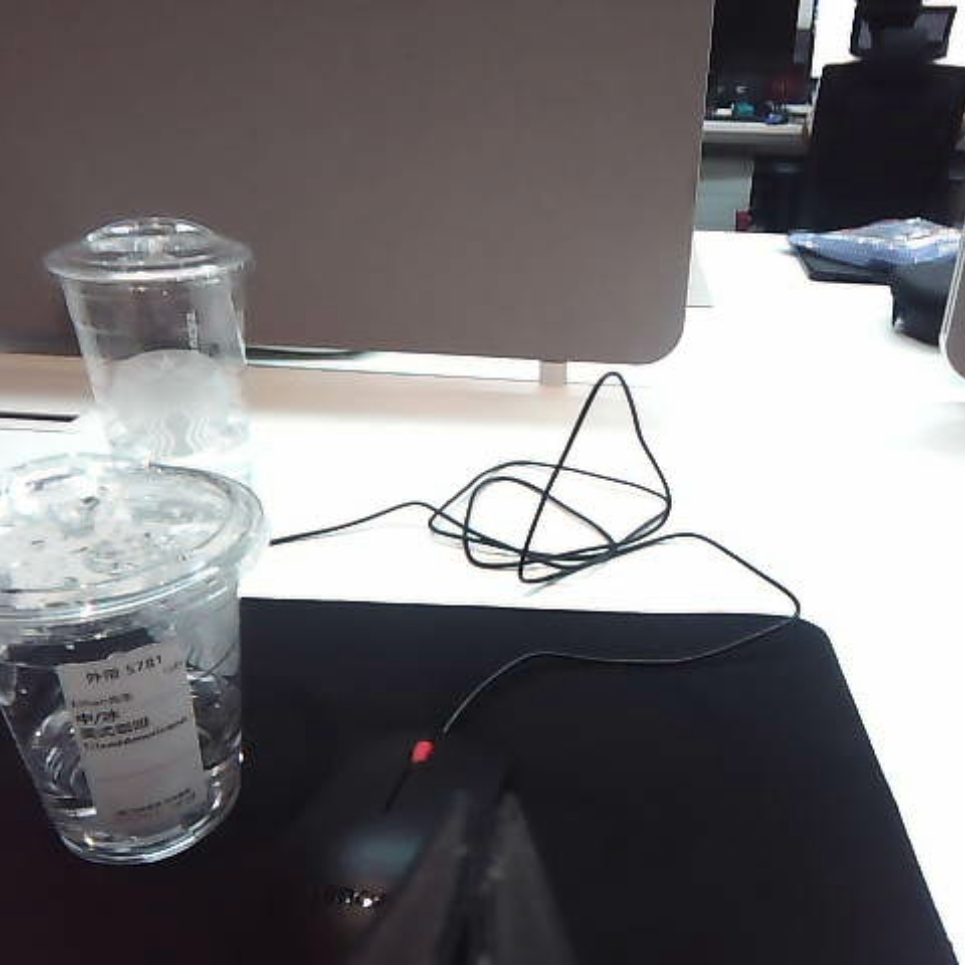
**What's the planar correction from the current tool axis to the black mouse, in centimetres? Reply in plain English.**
Roughly 6 centimeters left and 15 centimeters down.

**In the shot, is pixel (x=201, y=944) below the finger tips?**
Yes.

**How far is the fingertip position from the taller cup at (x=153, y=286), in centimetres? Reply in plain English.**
The gap is 40 centimeters.

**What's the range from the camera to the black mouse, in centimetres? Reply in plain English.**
27 centimeters, roughly.

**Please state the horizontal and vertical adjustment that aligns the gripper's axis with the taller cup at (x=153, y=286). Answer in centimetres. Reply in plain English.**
Move 20 centimeters left and 7 centimeters down.

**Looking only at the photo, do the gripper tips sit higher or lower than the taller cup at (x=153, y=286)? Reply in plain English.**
In the photo, the gripper tips appear lower than the taller cup at (x=153, y=286).

